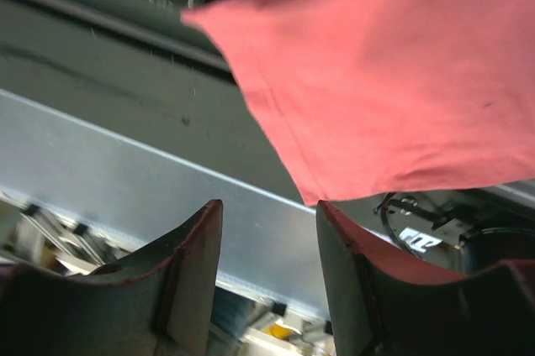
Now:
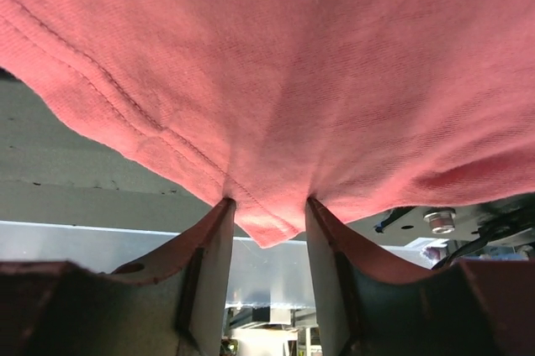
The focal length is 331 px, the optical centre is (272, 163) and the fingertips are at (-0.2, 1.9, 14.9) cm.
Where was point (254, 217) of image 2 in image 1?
[306, 181]
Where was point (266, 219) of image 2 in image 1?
[312, 184]
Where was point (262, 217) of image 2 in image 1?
[310, 182]
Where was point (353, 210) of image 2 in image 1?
[359, 190]
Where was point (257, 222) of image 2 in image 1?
[306, 186]
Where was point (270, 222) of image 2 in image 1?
[314, 187]
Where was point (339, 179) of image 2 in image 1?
[354, 166]
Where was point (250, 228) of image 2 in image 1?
[301, 189]
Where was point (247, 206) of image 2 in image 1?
[304, 173]
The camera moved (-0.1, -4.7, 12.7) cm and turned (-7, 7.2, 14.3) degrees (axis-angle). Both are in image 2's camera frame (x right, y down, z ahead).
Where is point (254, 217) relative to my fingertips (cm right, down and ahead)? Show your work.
Match in image 1: (306, 181)
Lens distortion: small
With the camera's turn undone = (306, 181) rotated by (7, -7.2, -14.3) degrees = (263, 137)
Parallax in y = 137 - 217 = -80 px
Pixels from centre = 137 - 163 = -26 px
Depth = (focal length * move down - pixels from centre * move ahead) / parallax = (331 * (-4.7) - (-26) * 12.7) / (-80) = (-1555.7 - (-330.2)) / (-80) = -1225.5 / (-80) = 15.3 cm
Right of the camera = (x - centre x) * depth / focal length = (254 - 272) * 15.3 / 331 = -0.8 cm
Down from the camera = (y - centre y) * depth / focal length = (217 - 163) * 15.3 / 331 = 2.5 cm
From the fingertips = (right, down, depth) - fingertips = (-0.8, 2.5, 15.3) - (-0.2, 1.9, 14.9) = (-0.6, 0.6, 0.4) cm
Between the fingers? yes
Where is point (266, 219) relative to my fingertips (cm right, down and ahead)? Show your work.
Match in image 1: (312, 184)
Lens distortion: small
With the camera's turn undone = (312, 184) rotated by (7, -7.2, -14.3) degrees = (270, 139)
Parallax in y = 139 - 219 = -80 px
Pixels from centre = 139 - 163 = -24 px
Depth = (focal length * move down - pixels from centre * move ahead) / parallax = (331 * (-4.7) - (-24) * 12.7) / (-80) = (-1555.7 - (-304.8)) / (-80) = -1250.9 / (-80) = 15.6 cm
Right of the camera = (x - centre x) * depth / focal length = (266 - 272) * 15.6 / 331 = -0.3 cm
Down from the camera = (y - centre y) * depth / focal length = (219 - 163) * 15.6 / 331 = 2.6 cm
From the fingertips = (right, down, depth) - fingertips = (-0.3, 2.6, 15.6) - (-0.2, 1.9, 14.9) = (-0.1, 0.7, 0.7) cm
Between the fingers? maybe
